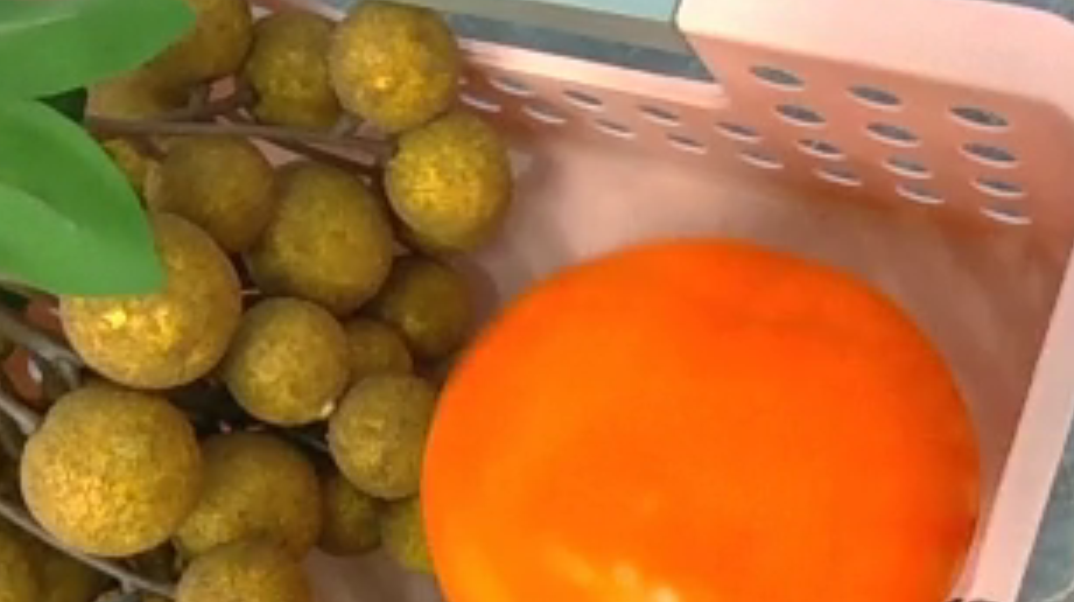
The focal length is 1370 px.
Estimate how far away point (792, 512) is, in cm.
19.0
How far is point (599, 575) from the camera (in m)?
0.19
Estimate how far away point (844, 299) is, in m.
0.20
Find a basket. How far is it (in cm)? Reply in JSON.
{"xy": [935, 145], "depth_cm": 20.1}
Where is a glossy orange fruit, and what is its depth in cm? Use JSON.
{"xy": [704, 470], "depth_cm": 19.0}
